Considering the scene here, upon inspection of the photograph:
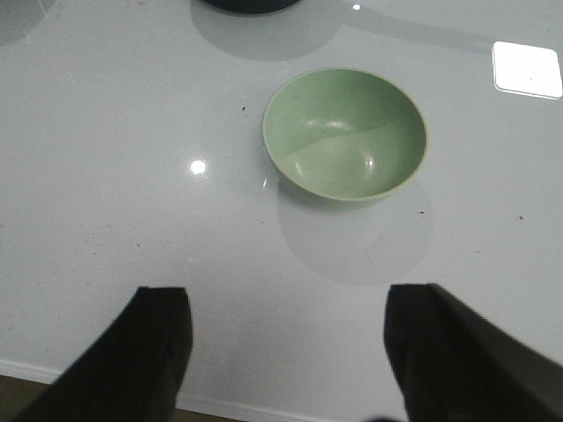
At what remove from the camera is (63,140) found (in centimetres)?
40.5

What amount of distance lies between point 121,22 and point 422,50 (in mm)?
336

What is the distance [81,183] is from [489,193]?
0.366m

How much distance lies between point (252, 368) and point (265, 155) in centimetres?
18.9

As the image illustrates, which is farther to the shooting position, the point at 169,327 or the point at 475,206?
the point at 475,206

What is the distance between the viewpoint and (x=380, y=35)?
19.39 inches

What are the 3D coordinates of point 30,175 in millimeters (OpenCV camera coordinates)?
(-219, -22, 386)

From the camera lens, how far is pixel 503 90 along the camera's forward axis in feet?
1.506

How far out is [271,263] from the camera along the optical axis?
0.357 metres

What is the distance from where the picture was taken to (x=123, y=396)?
0.074m

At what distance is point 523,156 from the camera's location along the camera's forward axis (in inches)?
16.48

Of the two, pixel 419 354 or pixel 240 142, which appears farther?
pixel 240 142

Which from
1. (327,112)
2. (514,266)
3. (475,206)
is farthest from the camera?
(327,112)

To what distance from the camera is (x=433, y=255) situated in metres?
0.366

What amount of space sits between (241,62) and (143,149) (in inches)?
5.69

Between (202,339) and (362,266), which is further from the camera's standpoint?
(362,266)

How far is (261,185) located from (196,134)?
8.3 centimetres

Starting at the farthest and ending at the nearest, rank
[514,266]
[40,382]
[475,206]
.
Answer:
1. [475,206]
2. [514,266]
3. [40,382]

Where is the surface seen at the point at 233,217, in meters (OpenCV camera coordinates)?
(-0.039, 0.015, 0.376)

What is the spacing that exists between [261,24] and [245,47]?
40 millimetres

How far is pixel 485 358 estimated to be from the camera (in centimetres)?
7.8

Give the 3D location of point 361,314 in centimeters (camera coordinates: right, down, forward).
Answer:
(6.5, 8.9, 34.0)

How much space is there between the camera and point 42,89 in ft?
1.425
